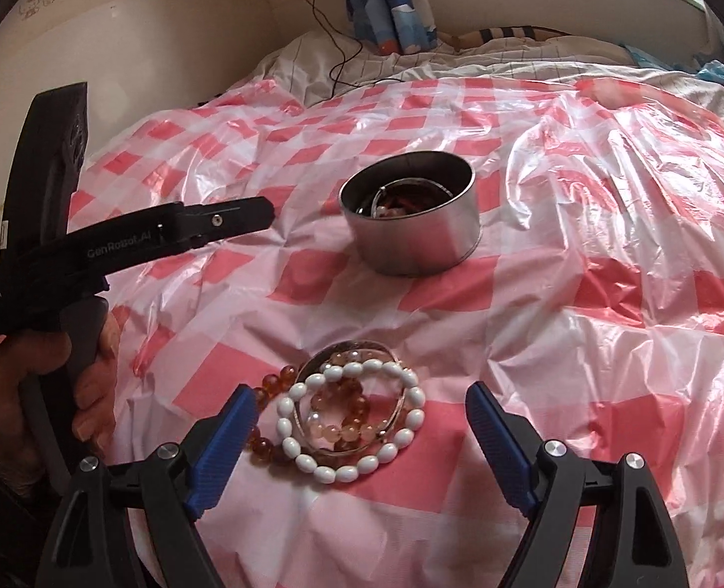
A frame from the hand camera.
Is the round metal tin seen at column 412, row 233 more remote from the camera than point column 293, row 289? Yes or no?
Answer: No
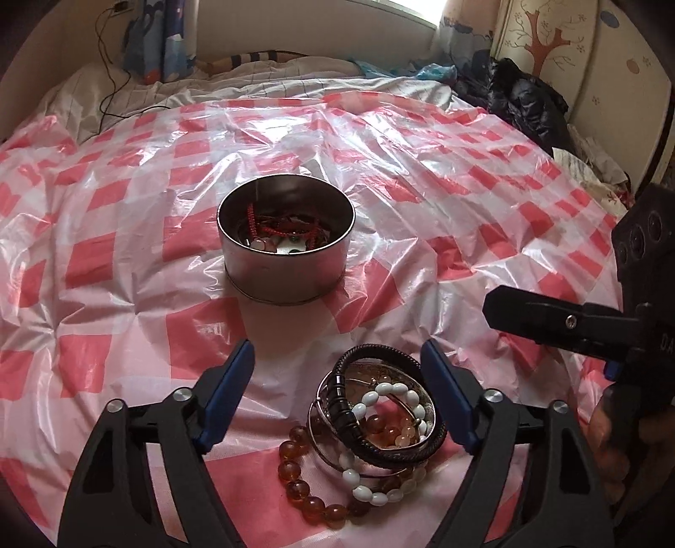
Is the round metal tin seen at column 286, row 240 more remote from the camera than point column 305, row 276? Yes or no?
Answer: Yes
